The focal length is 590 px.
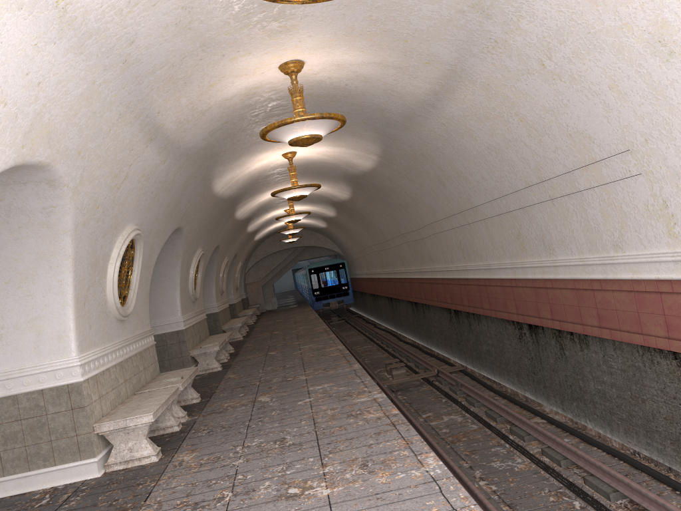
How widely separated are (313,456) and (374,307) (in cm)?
2021

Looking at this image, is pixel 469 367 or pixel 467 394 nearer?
pixel 467 394

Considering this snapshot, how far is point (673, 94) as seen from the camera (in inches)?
174

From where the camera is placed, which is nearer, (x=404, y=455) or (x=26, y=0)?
(x=26, y=0)

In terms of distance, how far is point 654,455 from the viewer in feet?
20.5

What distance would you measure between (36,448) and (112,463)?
2.45 feet

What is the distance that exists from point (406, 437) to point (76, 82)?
400 centimetres

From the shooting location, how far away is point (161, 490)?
5.13 meters

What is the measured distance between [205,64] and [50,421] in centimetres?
389

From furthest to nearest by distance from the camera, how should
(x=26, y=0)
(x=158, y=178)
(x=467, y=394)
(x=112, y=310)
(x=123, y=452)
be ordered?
(x=467, y=394) → (x=158, y=178) → (x=112, y=310) → (x=123, y=452) → (x=26, y=0)

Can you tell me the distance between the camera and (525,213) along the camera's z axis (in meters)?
7.86

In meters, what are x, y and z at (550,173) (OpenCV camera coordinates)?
(2.40, -0.94, 6.73)

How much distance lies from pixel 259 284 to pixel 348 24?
26945mm

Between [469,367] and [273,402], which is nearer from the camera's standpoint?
[273,402]

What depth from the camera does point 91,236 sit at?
6.24 m

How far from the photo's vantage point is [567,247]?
23.1ft

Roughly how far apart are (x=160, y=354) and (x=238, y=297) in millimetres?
13981

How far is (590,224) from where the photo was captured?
640cm

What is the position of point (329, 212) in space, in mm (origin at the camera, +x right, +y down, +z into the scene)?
(-397, -1554, 21362)

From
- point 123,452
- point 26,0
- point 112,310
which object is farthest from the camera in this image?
point 112,310

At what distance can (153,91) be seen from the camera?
5.59m

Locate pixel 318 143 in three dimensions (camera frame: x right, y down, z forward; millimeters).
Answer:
(-403, -2091, 11007)

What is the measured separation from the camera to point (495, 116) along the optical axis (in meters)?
6.82
